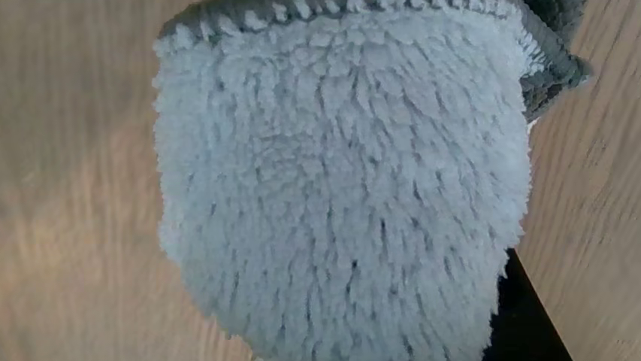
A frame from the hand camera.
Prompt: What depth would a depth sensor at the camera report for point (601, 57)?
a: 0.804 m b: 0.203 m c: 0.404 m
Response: b

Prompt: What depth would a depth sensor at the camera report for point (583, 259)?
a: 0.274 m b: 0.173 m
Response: a

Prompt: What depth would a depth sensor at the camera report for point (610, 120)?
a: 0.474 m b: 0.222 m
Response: b

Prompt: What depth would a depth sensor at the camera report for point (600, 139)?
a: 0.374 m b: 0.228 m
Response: b

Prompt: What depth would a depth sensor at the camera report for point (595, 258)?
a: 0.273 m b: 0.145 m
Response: a

